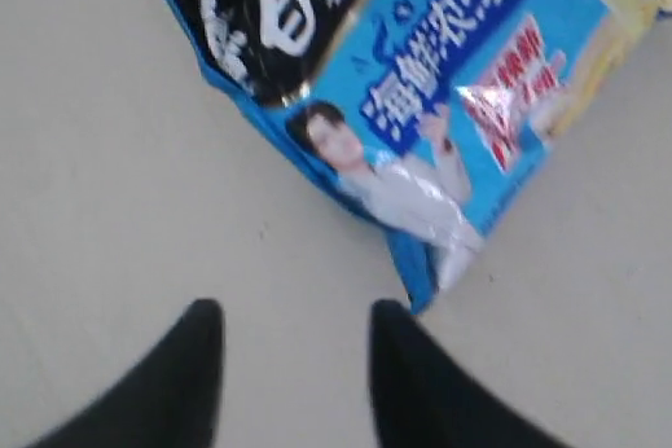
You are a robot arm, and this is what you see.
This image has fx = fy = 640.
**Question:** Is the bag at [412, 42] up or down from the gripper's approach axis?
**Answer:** In the gripper frame, pointing straight at the bag at [412, 42] requires the gripper to move up.

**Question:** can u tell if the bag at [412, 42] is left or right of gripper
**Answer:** Measured against the claw, the bag at [412, 42] lies right.

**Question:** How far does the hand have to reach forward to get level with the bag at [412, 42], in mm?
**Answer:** Depth-wise, along the approach, the bag at [412, 42] lies in front of the fingers by 96 mm.

